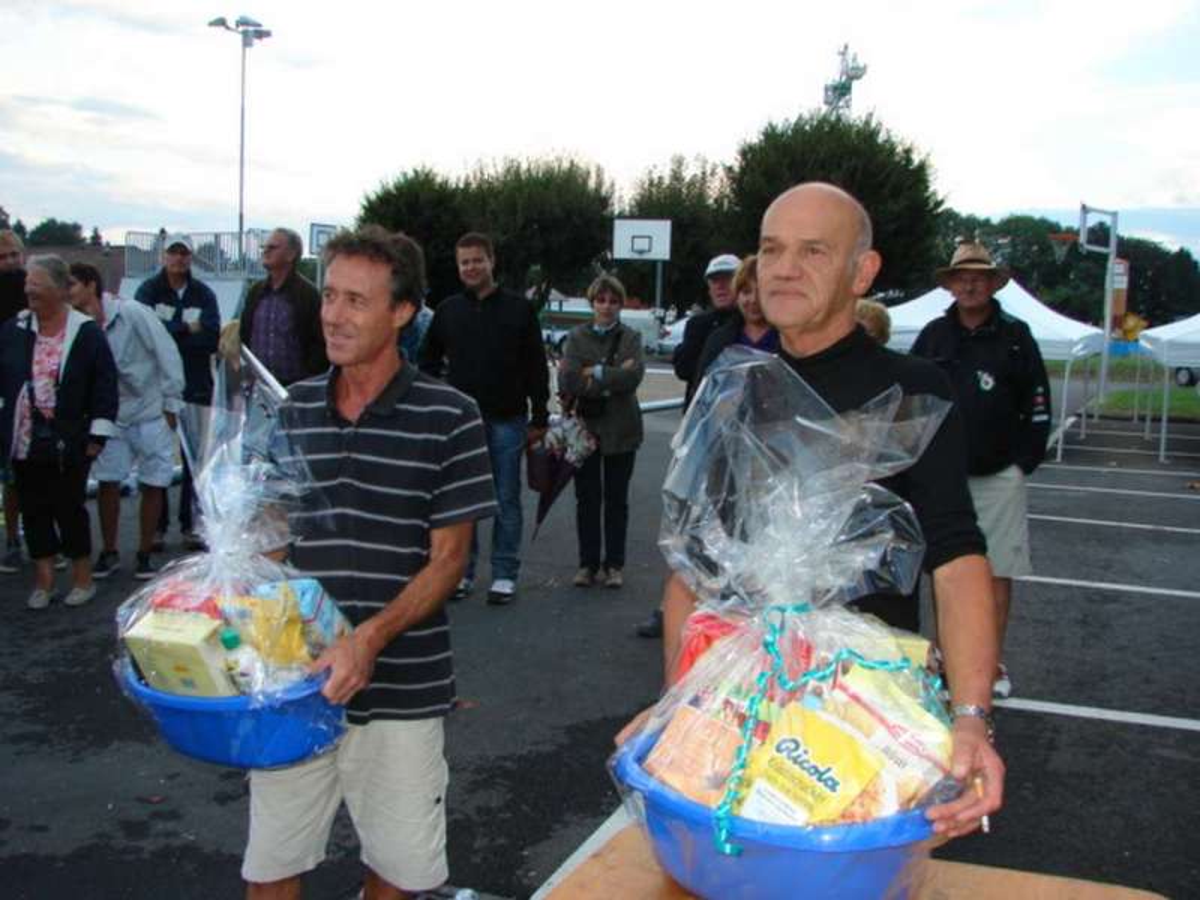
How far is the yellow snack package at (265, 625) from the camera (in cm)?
230.9
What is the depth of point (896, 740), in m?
1.569
